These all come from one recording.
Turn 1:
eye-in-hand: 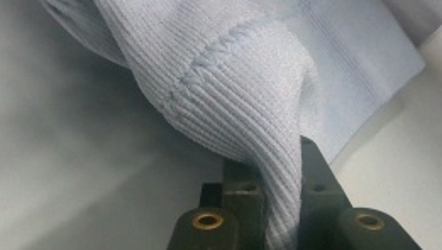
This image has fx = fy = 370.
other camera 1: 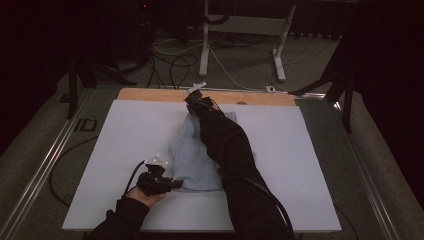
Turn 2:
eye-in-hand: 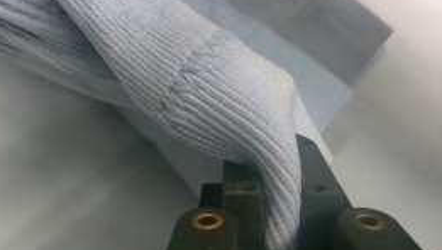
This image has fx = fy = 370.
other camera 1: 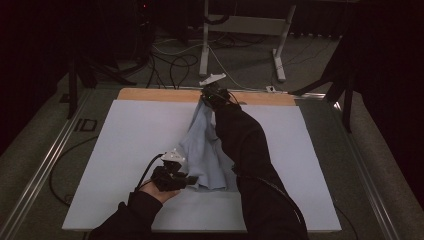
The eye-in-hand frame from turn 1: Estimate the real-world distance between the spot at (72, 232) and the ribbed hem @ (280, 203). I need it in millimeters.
73mm

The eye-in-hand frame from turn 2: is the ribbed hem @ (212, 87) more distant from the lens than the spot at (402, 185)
No

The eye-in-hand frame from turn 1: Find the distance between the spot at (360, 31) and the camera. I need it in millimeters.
209mm

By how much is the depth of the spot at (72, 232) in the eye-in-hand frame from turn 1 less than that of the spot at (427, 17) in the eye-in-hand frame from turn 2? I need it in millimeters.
198mm

